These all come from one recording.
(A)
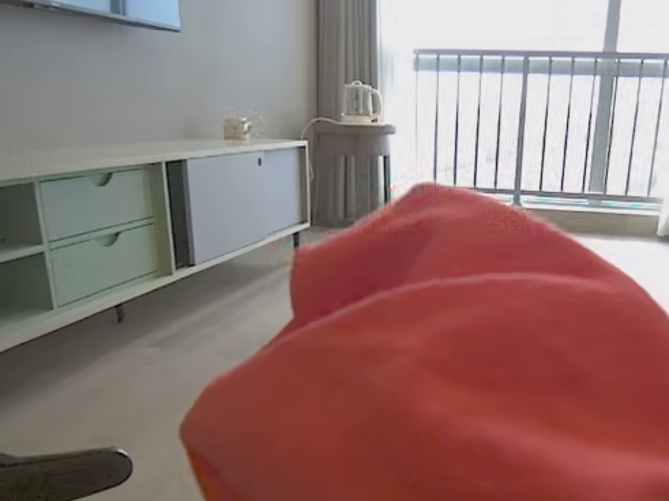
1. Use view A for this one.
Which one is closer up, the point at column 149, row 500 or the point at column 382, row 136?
The point at column 149, row 500, I think.
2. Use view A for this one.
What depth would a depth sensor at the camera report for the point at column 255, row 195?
The point at column 255, row 195 sits about 249 cm away.
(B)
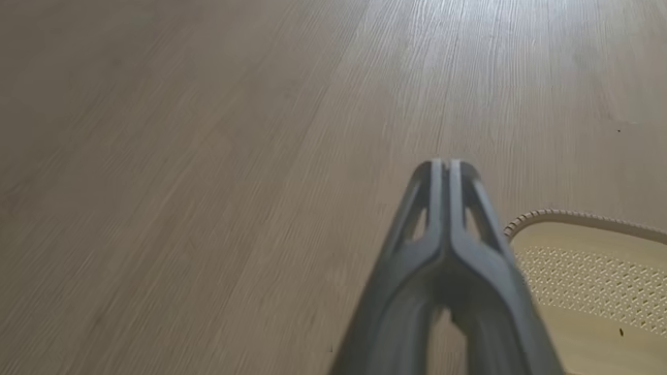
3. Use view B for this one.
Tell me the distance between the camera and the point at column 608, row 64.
The point at column 608, row 64 sits about 87 cm away.
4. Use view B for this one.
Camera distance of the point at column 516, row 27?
I'd estimate 94 cm.
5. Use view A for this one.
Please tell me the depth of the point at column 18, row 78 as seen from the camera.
Close to 200 cm.
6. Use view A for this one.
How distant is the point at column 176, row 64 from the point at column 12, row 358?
Looks like 129 cm.
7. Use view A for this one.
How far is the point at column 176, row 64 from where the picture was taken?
Depth: 268 cm.
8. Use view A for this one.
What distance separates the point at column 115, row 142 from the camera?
238 cm or so.
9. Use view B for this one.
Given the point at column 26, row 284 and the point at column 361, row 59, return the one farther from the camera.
The point at column 361, row 59 sits farther back.
